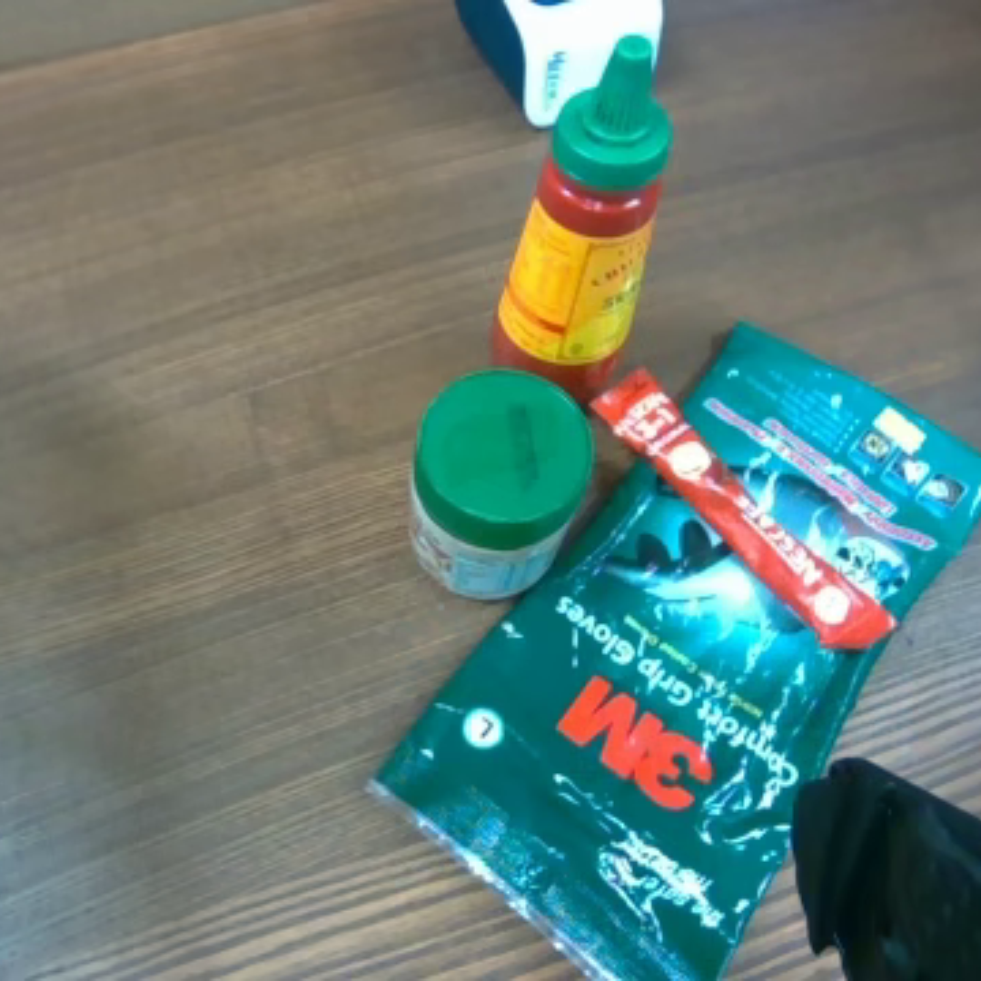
Question: When a scanner sweeps this picture from top to bottom, does it reach the green pouch earlier than the red strip?
Answer: No.

Question: Reading the image from its top edge downward, does the green pouch come after the green lid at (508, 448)?
Answer: Yes.

